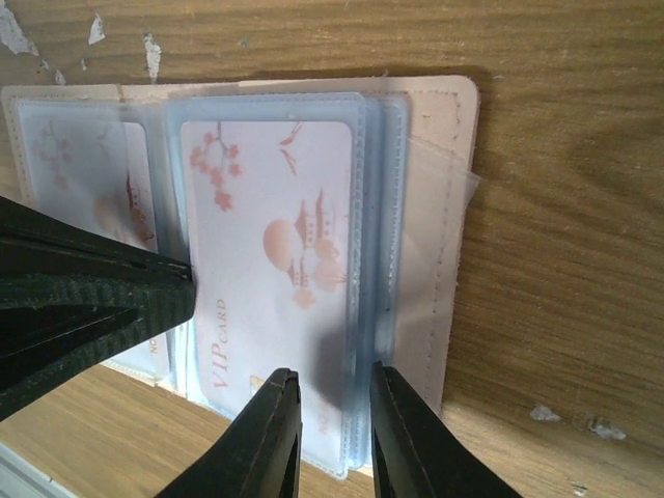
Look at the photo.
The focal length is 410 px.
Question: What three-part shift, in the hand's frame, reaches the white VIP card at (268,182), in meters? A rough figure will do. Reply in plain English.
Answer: Move 0.02 m to the left, 0.04 m up and 0.02 m forward.

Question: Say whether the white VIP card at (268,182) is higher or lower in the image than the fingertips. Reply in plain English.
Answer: The white VIP card at (268,182) is higher in the image.

